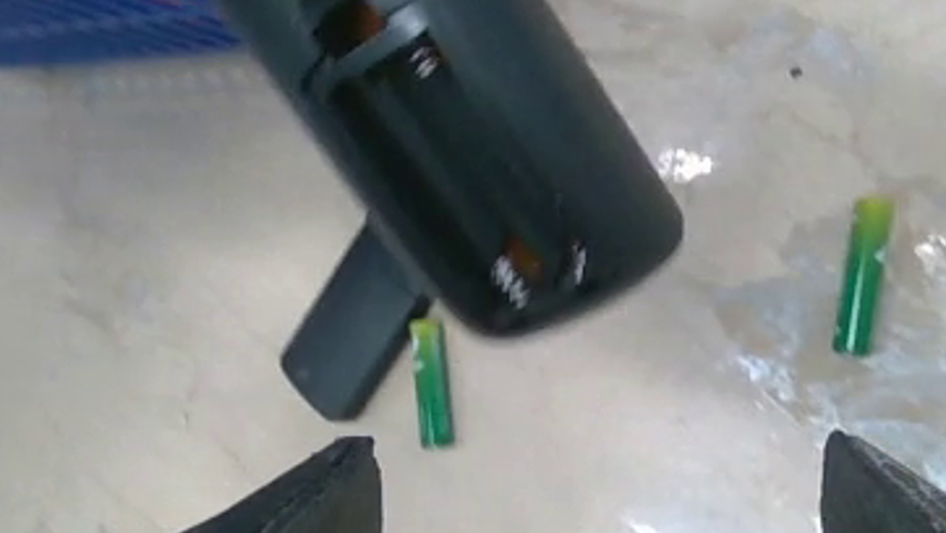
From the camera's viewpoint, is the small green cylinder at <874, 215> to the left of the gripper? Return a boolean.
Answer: False
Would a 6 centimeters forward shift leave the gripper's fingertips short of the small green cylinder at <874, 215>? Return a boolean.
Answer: True
